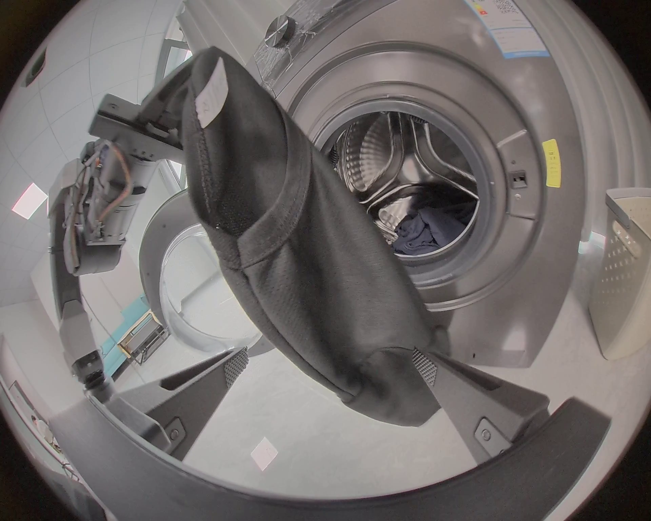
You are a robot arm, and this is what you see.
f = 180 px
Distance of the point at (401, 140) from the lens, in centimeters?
About 39.7 cm.
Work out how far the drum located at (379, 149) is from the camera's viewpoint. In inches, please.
Around 18.2 in.
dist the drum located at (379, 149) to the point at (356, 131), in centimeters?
Just about 10.0 cm.
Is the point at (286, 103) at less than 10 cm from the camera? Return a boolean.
False
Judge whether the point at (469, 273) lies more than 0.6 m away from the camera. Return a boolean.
False
